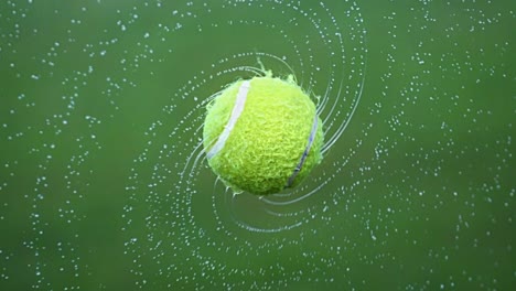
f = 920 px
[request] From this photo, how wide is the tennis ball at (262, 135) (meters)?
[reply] 0.067 m.
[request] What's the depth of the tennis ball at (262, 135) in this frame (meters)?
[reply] 0.504 m.
